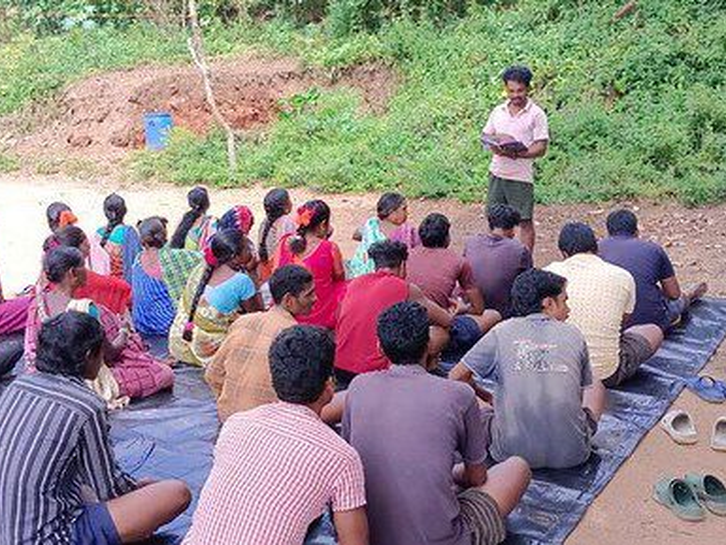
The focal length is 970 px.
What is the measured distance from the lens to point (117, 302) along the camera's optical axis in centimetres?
614

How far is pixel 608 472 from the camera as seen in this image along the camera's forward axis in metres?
4.76

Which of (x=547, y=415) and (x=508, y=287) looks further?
(x=508, y=287)

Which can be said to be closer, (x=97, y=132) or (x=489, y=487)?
(x=489, y=487)

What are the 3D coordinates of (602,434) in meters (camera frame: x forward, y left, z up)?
(5.19, -1.26, -0.86)

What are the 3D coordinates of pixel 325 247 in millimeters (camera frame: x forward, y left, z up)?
(6074, 236, 153)

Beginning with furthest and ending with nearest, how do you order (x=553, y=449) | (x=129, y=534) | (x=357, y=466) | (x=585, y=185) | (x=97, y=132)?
(x=97, y=132)
(x=585, y=185)
(x=553, y=449)
(x=129, y=534)
(x=357, y=466)

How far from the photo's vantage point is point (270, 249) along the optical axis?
24.7 ft

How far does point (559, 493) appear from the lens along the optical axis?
4.56m

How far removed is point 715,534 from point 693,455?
0.78 metres

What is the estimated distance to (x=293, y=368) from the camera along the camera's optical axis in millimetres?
3207

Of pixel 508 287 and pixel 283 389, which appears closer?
pixel 283 389

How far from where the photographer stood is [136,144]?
16.3 metres

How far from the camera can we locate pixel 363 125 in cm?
1464

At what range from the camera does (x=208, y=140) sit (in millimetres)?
15468

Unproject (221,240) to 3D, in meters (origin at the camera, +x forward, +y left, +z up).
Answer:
(5.58, 0.81, 0.18)

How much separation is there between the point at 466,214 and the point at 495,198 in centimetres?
272

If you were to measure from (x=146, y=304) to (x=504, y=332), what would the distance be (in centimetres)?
345

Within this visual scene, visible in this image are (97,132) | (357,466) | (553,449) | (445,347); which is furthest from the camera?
(97,132)

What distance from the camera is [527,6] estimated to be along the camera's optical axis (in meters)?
16.1

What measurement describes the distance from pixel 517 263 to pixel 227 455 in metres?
3.68

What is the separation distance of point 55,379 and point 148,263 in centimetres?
346

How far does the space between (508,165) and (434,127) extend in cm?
590
